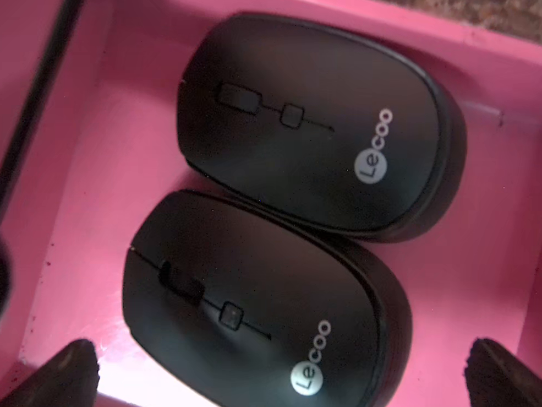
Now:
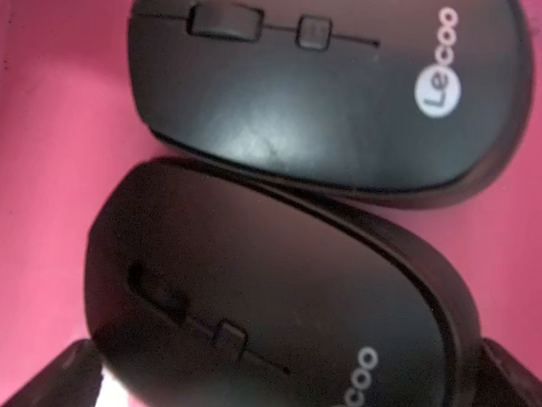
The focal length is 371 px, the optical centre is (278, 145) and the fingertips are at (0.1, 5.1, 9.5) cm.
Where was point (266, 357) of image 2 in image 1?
[256, 327]
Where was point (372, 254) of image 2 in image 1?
[336, 262]
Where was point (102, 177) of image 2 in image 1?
[152, 177]
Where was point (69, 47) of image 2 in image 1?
[142, 78]
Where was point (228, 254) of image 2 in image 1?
[240, 254]
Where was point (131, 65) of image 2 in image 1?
[178, 103]
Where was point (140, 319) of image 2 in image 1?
[165, 301]
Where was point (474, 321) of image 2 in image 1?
[406, 324]
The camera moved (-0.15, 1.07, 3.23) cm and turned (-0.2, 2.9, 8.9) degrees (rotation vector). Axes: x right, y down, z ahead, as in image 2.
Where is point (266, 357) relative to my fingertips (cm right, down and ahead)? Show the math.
Match in image 1: (256, 327)
Lens distortion: small, but non-square pixels can throw off triangulation
Depth ≈ 7.9 cm
Right of the camera ≈ -0.3 cm
Down from the camera ≈ 4.2 cm
Offset = (right, down, depth) - fingertips = (-0.3, 4.2, 7.9) - (0.1, 5.1, 9.5) = (-0.4, -0.9, -1.6) cm
Between the fingers? maybe
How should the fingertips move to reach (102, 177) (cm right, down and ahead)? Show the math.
Match in image 1: (152, 177)
Lens distortion: small
Corrected for the turn = (152, 177) rotated by (0.2, -2.9, -8.9) degrees = (137, 197)
Shift in x = 137 - 102 = 35 px
Pixels from centre = 137 - 278 = -141 px
Depth = (focal length × move right - pixels from centre × move ahead) / shift = (371 × (-0.15) - (-141) × 3.23) / 35 = (-55.65 - (-455.43)) / 35 = 399.78 / 35 = 11.4 cm
Right of the camera = (x - centre x) × depth / focal length = (102 - 278) × 11.4 / 371 = -5.4 cm
Down from the camera = (y - centre y) × depth / focal length = (177 - 145) × 11.4 / 371 = 1.0 cm
Offset = (right, down, depth) - fingertips = (-5.4, 1.0, 11.4) - (0.1, 5.1, 9.5) = (-5.5, -4.1, 1.9) cm
Between the fingers? no
